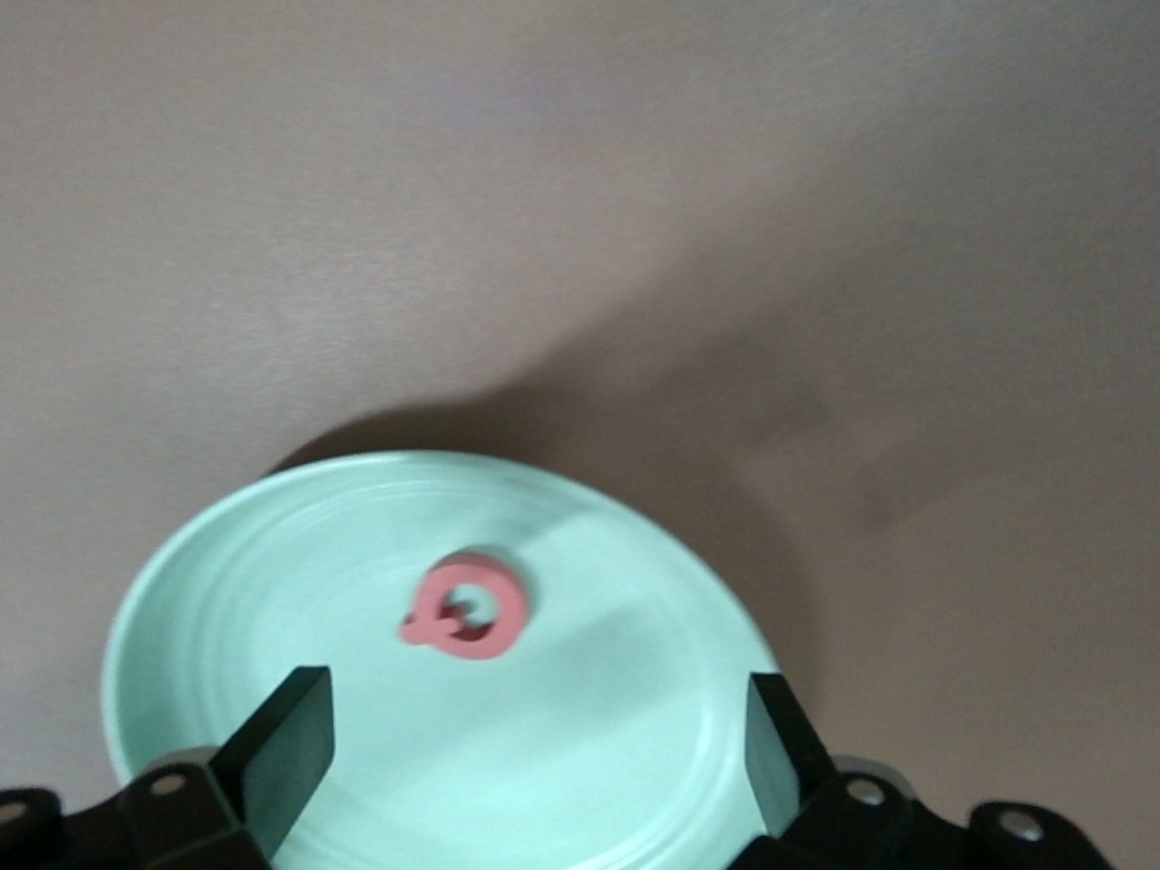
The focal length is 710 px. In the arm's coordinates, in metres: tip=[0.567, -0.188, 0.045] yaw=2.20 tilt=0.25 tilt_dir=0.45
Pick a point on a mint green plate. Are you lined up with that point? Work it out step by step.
Mint green plate: at (218, 599)
Spot straight below the gripper: (557, 600)
Error right in the image ≈ -0.101 m
Error up in the image ≈ 0.002 m
Image right, in the arm's axes = (cos(yaw), sin(yaw)) = (cos(2.20), sin(2.20)) = (-0.589, 0.808)
Image up, in the arm's axes = (-sin(yaw), cos(yaw)) = (-0.808, -0.589)
Move = error right × image right + error up × image up = -0.101 × (-0.589, 0.808) + 0.002 × (-0.808, -0.589) = (0.058, -0.083) m
Goal = tip + move = (0.567, -0.188) + (0.058, -0.083) = (0.625, -0.271) m
Length of the move = √(0.058² + (-0.083)²) = 0.101 m
Lined up (within 0.02 m)? 0.101 ≥ 0.02, so no
